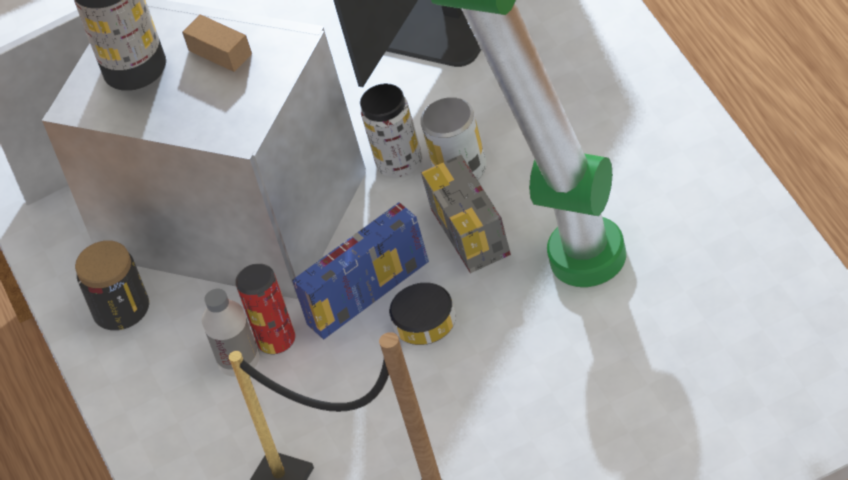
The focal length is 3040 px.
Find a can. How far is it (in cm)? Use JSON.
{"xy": [453, 133], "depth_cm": 409.8}
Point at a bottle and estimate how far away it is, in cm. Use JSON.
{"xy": [228, 331], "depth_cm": 396.4}
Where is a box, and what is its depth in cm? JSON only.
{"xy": [217, 42], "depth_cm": 398.7}
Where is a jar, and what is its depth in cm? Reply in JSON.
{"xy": [111, 285], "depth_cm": 405.3}
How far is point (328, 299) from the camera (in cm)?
400.6
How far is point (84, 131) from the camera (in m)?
3.988
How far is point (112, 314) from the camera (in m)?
4.091
